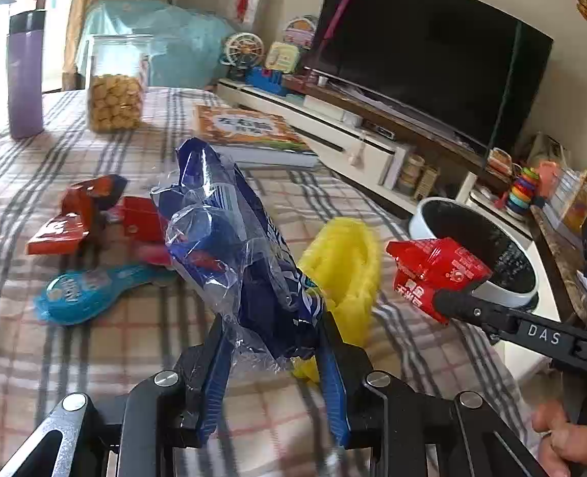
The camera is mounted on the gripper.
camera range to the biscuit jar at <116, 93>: 0.362m
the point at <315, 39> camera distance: 1.497m
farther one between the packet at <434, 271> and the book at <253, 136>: the book
